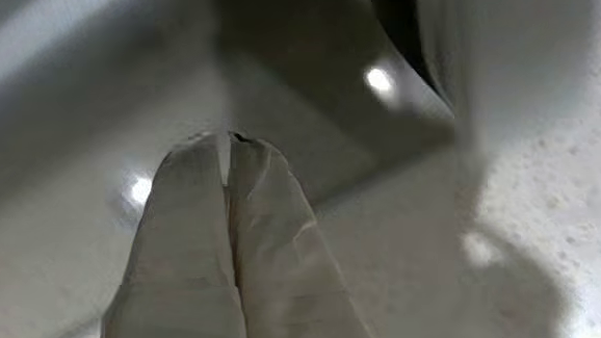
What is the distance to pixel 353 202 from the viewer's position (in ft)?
1.166

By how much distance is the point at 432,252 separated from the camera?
0.345 m

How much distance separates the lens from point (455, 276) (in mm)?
342

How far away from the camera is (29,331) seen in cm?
38.8

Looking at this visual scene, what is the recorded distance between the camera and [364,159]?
1.166 ft

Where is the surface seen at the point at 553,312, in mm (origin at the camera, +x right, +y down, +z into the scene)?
(112, 66, 331)

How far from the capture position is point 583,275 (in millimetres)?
330

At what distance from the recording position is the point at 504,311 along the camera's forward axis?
1.101 feet

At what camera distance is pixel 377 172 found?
354 millimetres

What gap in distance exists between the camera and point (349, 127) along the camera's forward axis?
0.355 m

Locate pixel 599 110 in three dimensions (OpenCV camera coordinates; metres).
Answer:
(0.130, -0.026, 0.334)
